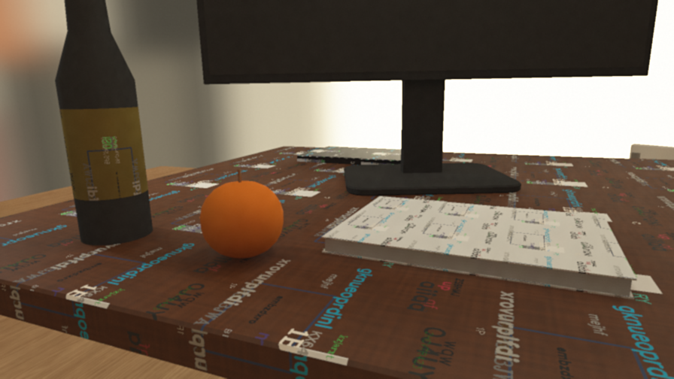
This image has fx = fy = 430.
Judging by eye, the surface at column 438, row 297 is 26.6 centimetres from the camera.
Looking at the monitor at column 423, row 62 and the book at column 352, row 156, the one further back is the book.
The camera is separated from the surface at column 483, row 201 by 49.0 centimetres.
Seen from the camera, the surface at column 512, row 186 lies at a depth of 52.2 centimetres.
Behind the surface at column 172, row 345, at a greater camera distance, sits the surface at column 292, row 8, by 30.0 centimetres.
Measured from the camera, the surface at column 352, row 235 is 34.1 centimetres away.
